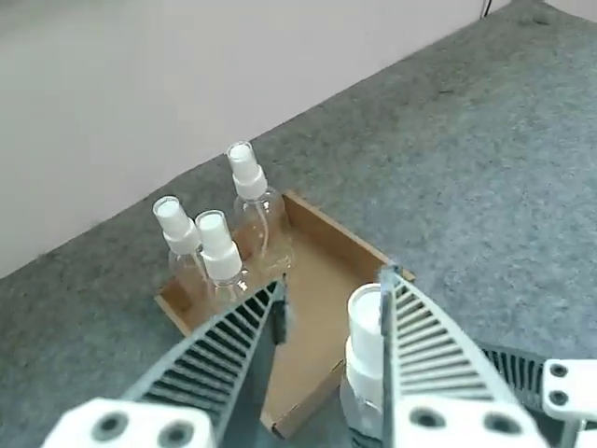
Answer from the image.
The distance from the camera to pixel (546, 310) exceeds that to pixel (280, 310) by 21.1 cm.
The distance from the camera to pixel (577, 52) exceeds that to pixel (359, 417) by 36.7 cm.
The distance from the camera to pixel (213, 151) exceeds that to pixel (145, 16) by 12.9 cm.
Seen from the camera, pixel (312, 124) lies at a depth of 52.4 cm.
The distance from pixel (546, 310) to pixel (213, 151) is 37.6 cm.
